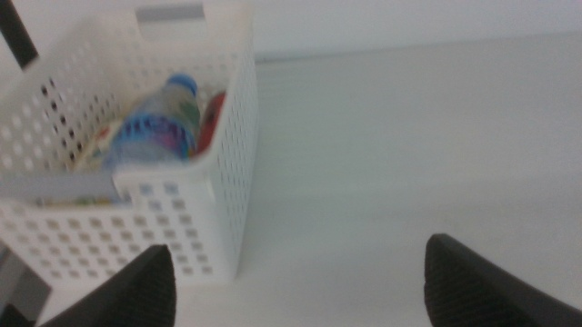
1. How much do the fingers need to go left or right to get in line with the pale yellowish bottle at (91,150) (millimetres)?
That's 208 millimeters left.
2. Is the dustbin at (232,172) at a distance of less than 100 millimeters from the tips of the gripper fingers?
No.
3. Along the approach direction, how far is the pale yellowish bottle at (91,150) past the fingertips (millimetres)?
Around 302 millimeters to go.
